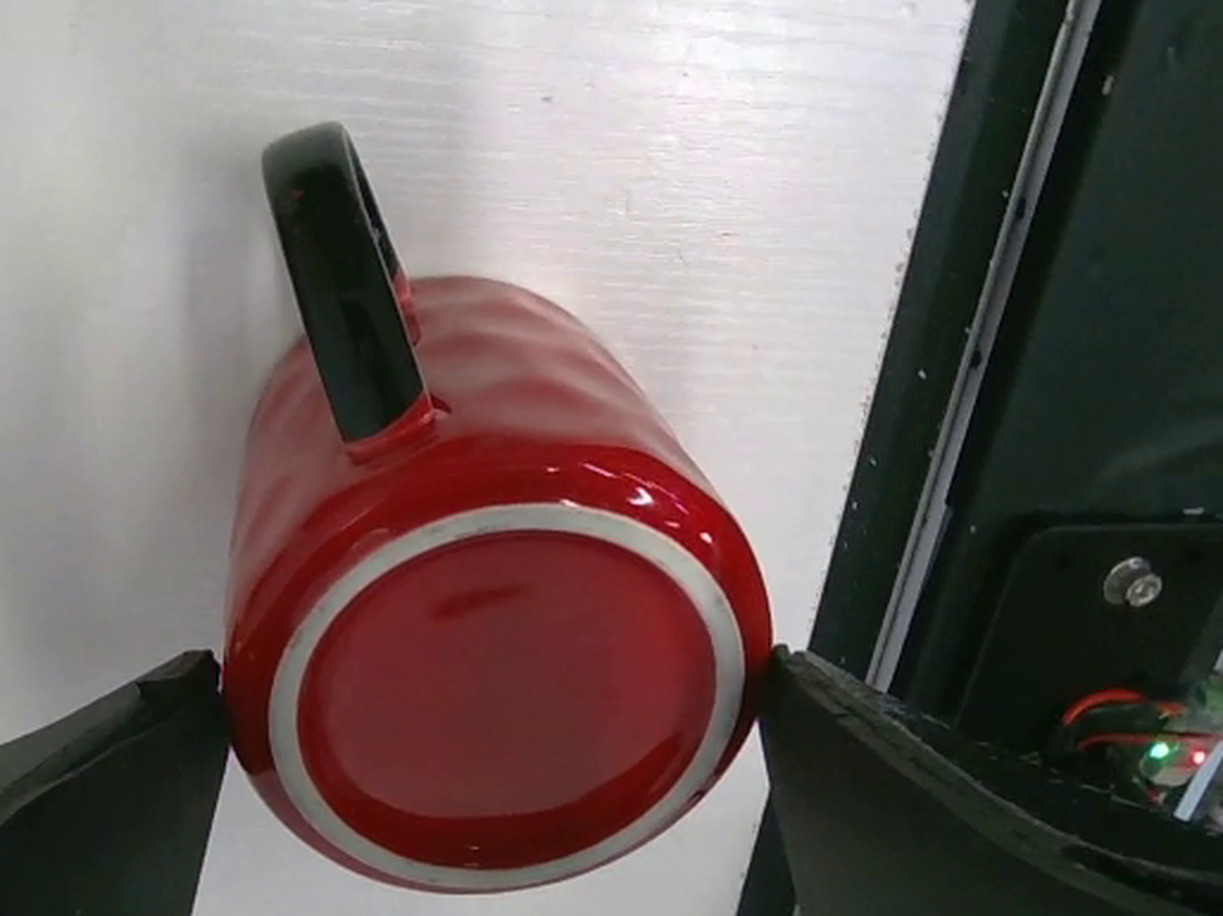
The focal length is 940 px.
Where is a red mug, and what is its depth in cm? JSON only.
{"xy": [498, 622], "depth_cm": 12.1}
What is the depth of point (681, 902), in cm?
28.7
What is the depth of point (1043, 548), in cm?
24.4
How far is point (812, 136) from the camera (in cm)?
18.4
